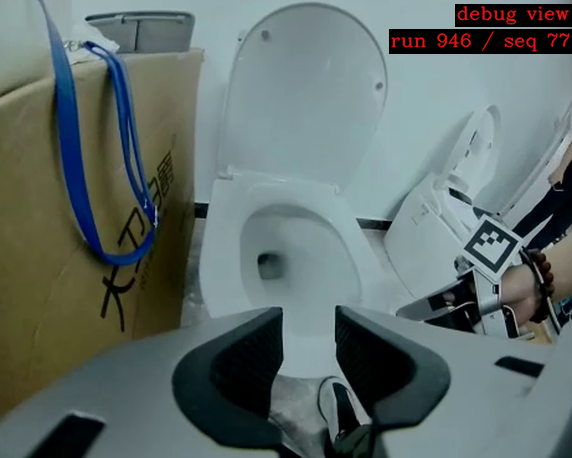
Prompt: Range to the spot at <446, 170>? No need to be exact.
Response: Around 0.71 meters.

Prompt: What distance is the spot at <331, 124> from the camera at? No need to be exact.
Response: Around 0.40 meters.

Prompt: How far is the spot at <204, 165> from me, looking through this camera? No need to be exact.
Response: Around 0.67 meters.

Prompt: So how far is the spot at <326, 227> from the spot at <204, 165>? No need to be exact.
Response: Around 0.52 meters.

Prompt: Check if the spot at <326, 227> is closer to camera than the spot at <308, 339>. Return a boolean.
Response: False

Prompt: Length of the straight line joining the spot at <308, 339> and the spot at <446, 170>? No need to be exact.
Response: Around 0.99 meters.

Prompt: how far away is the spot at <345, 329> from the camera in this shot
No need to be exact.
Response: Around 0.09 meters.

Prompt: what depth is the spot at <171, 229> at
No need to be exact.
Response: Around 0.45 meters.

